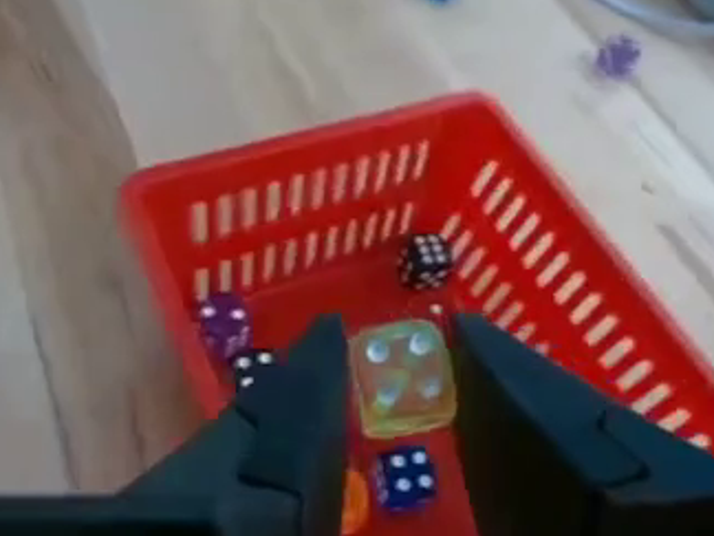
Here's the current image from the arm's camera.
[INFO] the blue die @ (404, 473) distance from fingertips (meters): 0.09
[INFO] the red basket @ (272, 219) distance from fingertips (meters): 0.10
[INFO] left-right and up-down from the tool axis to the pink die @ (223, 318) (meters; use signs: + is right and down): (-0.04, 0.04)
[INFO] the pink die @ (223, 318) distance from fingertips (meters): 0.10
